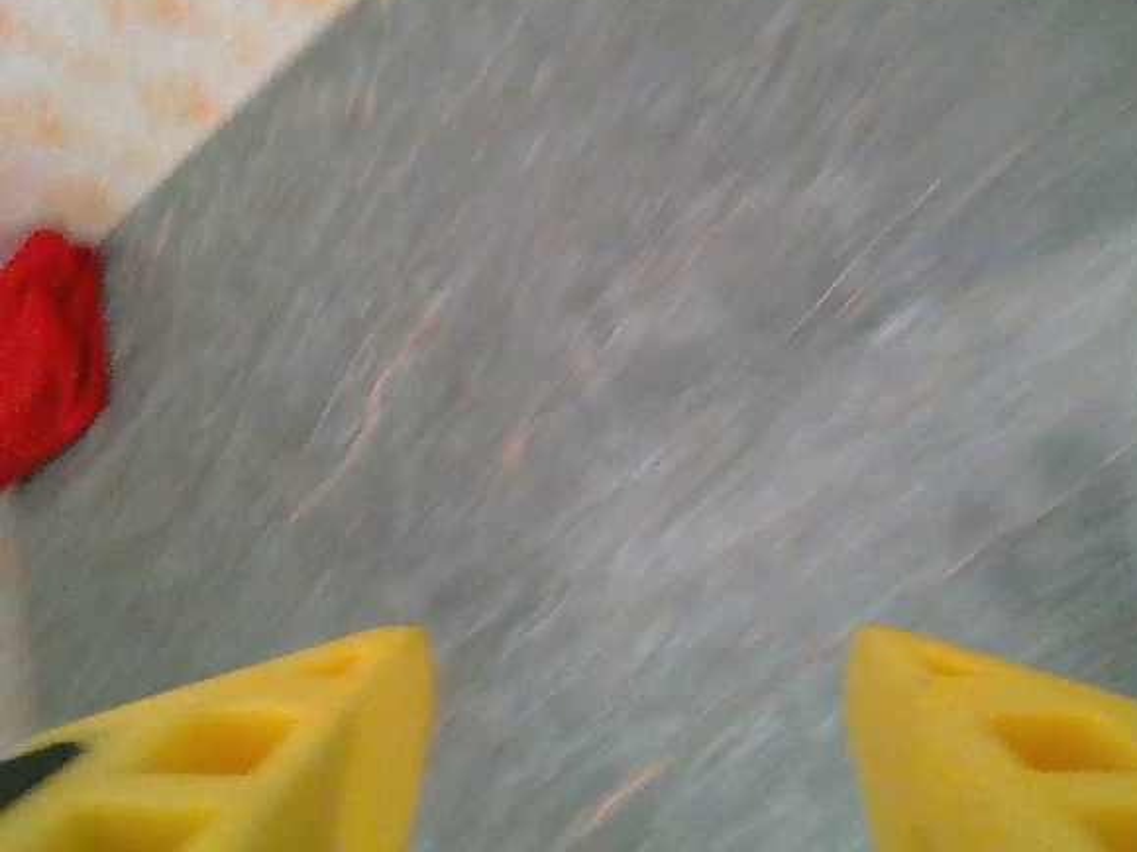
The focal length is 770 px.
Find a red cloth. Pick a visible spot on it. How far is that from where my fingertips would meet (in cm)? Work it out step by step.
Where the fingertips would meet: pixel (639, 663), depth: about 9.3 cm
Red cloth: pixel (54, 370), depth: about 59.6 cm
Forward = object depth - fingertip depth = 59.6 - 9.3 = 50.3 cm
Right of the fingertips: about -45.7 cm
Down from the fingertips: about -3.9 cm
Distance = sqrt(forward^2 + right^2 + down^2) = sqrt(50.3^2 + (-45.7)^2 + (-3.9)^2) = 68.1 cm
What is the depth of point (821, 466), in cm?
32.8
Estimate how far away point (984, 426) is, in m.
0.298
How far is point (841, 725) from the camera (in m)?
0.312
